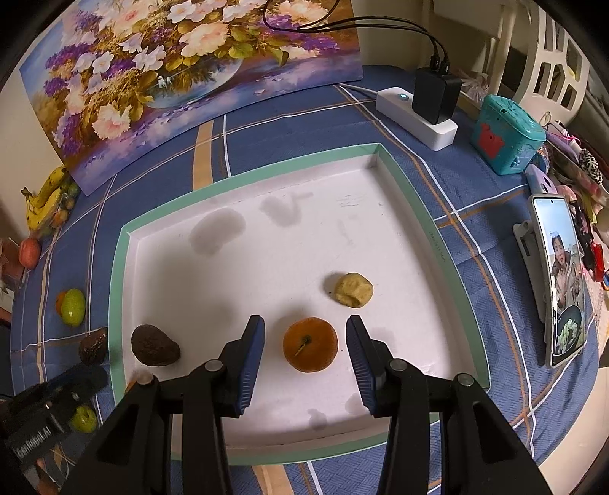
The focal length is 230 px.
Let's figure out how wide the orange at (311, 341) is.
3.4 centimeters
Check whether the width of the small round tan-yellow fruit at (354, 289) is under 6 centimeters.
yes
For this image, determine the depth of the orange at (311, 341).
13.3 centimeters
